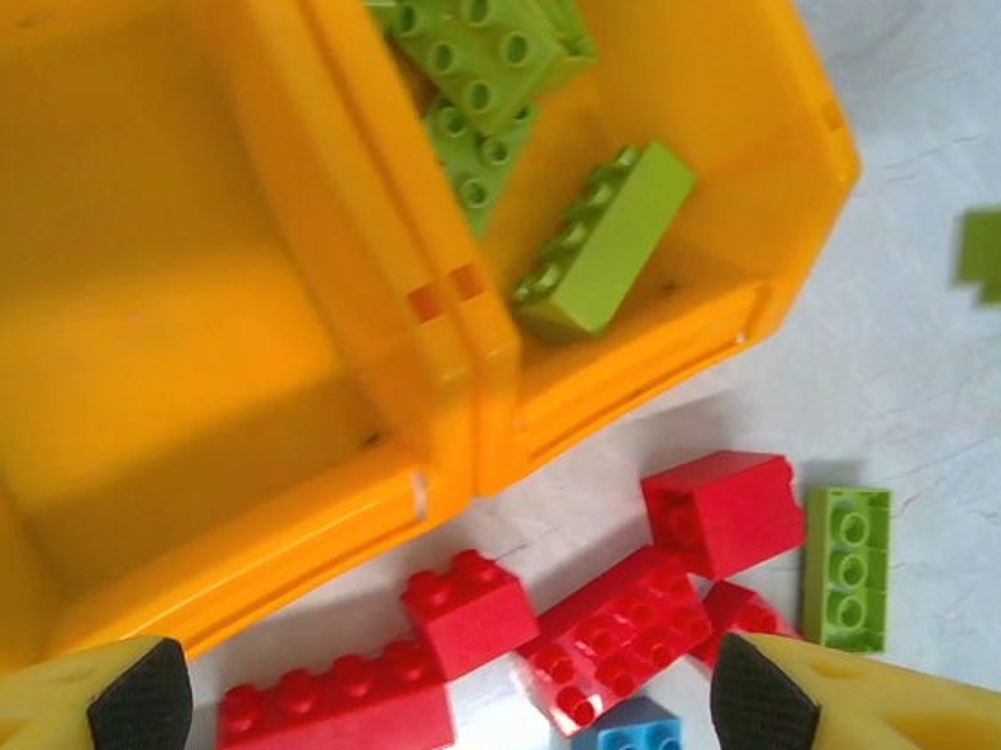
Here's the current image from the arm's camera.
the red lego seen at (473, 612), width -> 3 cm
Distance of the red lego seen at (473, 612) relative to the orange container seen at (710, 70)? -> 17 cm
Distance of the orange container seen at (710, 70) from the lens? -> 20 cm
